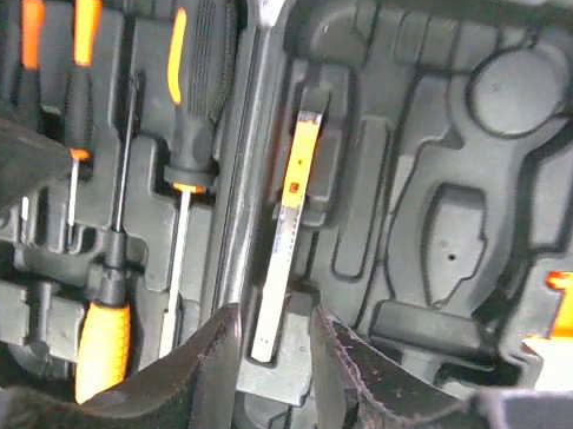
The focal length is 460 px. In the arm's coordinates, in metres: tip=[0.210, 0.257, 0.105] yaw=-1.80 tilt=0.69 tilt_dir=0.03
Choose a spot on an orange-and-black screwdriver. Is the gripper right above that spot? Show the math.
Orange-and-black screwdriver: pixel (205, 28)
Where the gripper would land: (310, 262)
Offset right in the picture ≈ -0.044 m
Offset up in the picture ≈ 0.105 m
Picture right, in the arm's axes = (cos(yaw), sin(yaw)) = (cos(-1.80), sin(-1.80)) = (-0.227, -0.974)
Picture up, in the arm's axes = (-sin(yaw), cos(yaw)) = (0.974, -0.227)
Move = offset right · picture right + offset up · picture up = -0.044 · (-0.227, -0.974) + 0.105 · (0.974, -0.227) = (0.112, 0.019) m
New position = tip + move = (0.210, 0.257) + (0.112, 0.019) = (0.322, 0.276) m
Distance to move = √(0.112² + 0.019²) = 0.114 m
Lined up (within 0.02 m)? 0.114 ≥ 0.02, so no
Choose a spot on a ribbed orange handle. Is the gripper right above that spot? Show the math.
Ribbed orange handle: pixel (105, 337)
Where the gripper would land: (310, 262)
Offset right in the picture ≈ -0.113 m
Offset up in the picture ≈ -0.046 m
Picture right, in the arm's axes = (cos(yaw), sin(yaw)) = (cos(-1.80), sin(-1.80)) = (-0.227, -0.974)
Picture up, in the arm's axes = (-sin(yaw), cos(yaw)) = (0.974, -0.227)
Move = offset right · picture right + offset up · picture up = -0.113 · (-0.227, -0.974) + (-0.046) · (0.974, -0.227) = (-0.019, 0.121) m
New position = tip + move = (0.210, 0.257) + (-0.019, 0.121) = (0.191, 0.378) m
Distance to move = √((-0.019)² + 0.121²) = 0.122 m
Lined up (within 0.02 m)? 0.122 ≥ 0.02, so no
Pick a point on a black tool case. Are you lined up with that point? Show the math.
Black tool case: pixel (475, 87)
Where the gripper would land: (310, 262)
Offset right in the picture ≈ 0.071 m
Offset up in the picture ≈ 0.079 m
Picture right, in the arm's axes = (cos(yaw), sin(yaw)) = (cos(-1.80), sin(-1.80)) = (-0.227, -0.974)
Picture up, in the arm's axes = (-sin(yaw), cos(yaw)) = (0.974, -0.227)
Move = offset right · picture right + offset up · picture up = 0.071 · (-0.227, -0.974) + 0.079 · (0.974, -0.227) = (0.061, -0.087) m
New position = tip + move = (0.210, 0.257) + (0.061, -0.087) = (0.271, 0.170) m
Distance to move = √(0.061² + (-0.087)²) = 0.106 m
Lined up (within 0.02 m)? 0.106 ≥ 0.02, so no
